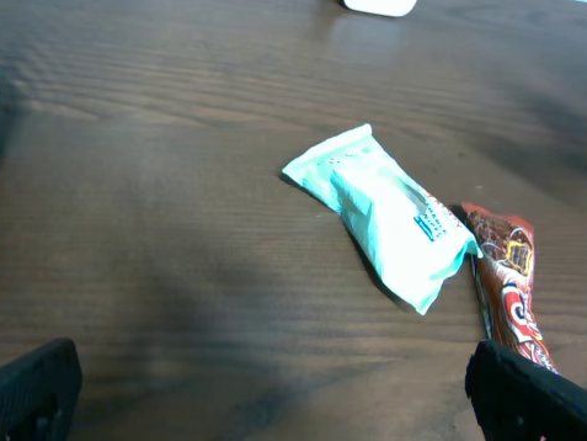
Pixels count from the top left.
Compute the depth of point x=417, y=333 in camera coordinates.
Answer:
9.2 inches
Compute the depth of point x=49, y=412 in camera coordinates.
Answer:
3.3 inches
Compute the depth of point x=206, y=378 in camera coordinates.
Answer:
7.5 inches
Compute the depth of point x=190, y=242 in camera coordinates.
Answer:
9.1 inches
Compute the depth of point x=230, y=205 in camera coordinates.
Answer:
10.0 inches
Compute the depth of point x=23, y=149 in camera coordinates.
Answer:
9.4 inches
